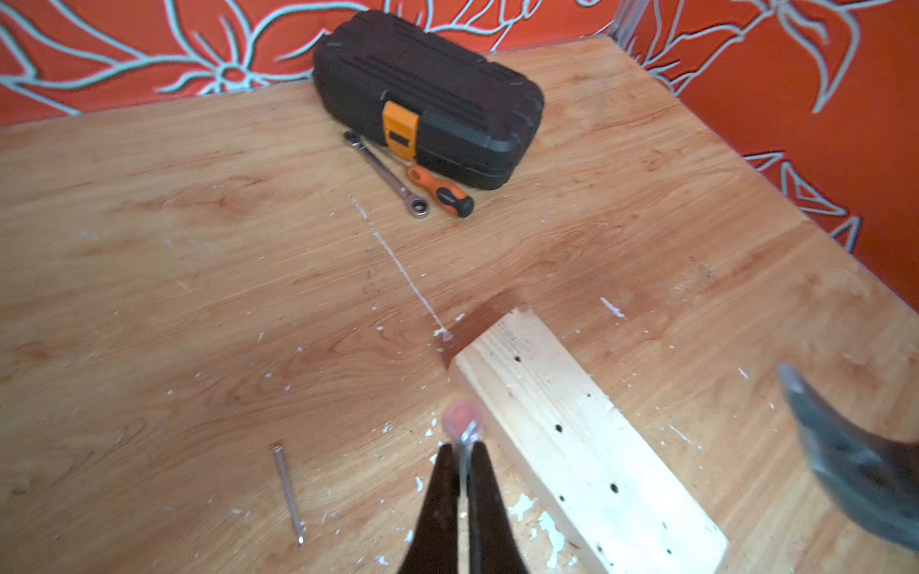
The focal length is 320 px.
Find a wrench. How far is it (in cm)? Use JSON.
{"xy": [388, 173], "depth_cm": 35.6}
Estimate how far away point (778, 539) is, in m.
0.25
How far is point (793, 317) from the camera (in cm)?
36.3
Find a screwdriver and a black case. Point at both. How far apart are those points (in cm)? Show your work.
Screwdriver: pixel (441, 192), depth ≈ 33.5 cm
Black case: pixel (448, 89), depth ≈ 34.1 cm
Difference in the image plane ≈ 10.3 cm
Depth difference = 34.1 - 33.5 = 0.6 cm
Distance = √(difference in the image plane² + depth difference²) = √(10.3² + 0.6²) = 10.3 cm
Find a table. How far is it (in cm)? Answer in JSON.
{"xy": [199, 249], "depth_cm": 28.6}
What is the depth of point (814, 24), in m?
0.45
